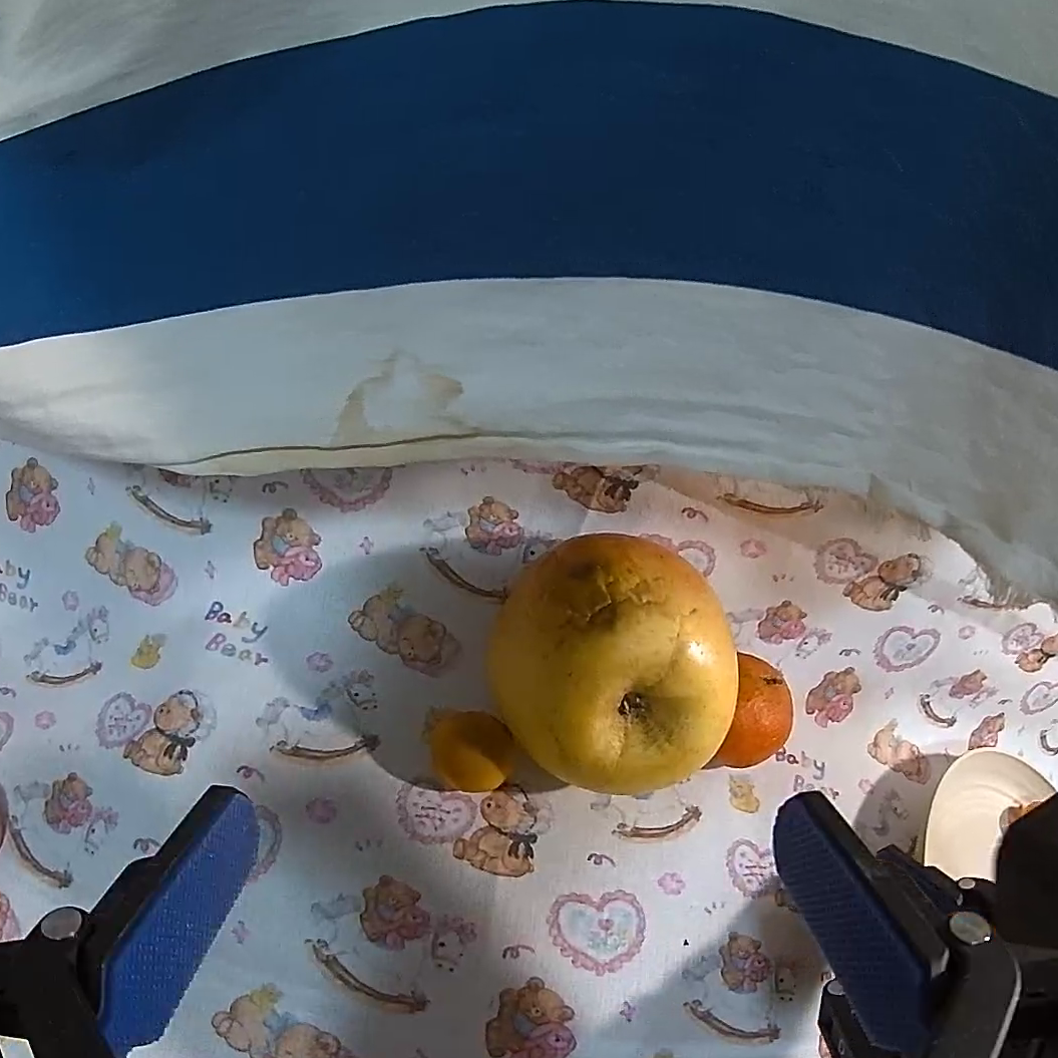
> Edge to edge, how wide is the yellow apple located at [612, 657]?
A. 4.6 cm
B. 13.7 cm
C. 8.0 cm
C
